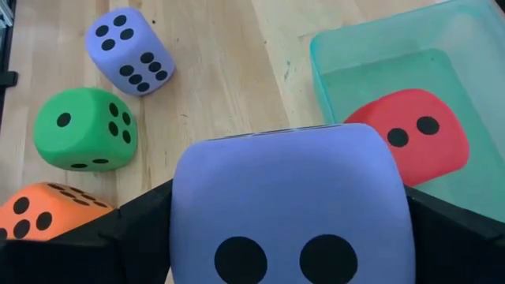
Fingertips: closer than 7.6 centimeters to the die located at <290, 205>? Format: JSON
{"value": true}
